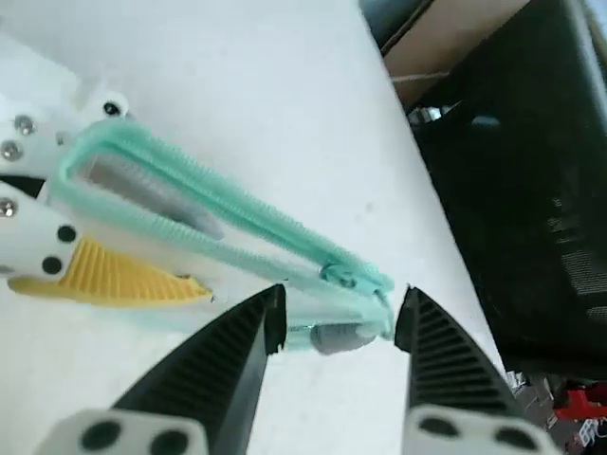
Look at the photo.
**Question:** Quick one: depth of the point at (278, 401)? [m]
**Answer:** 0.369 m

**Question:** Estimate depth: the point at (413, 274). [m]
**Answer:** 0.501 m

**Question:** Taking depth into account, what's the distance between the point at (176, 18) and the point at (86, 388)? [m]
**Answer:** 0.330 m

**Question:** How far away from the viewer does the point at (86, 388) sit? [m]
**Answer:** 0.288 m

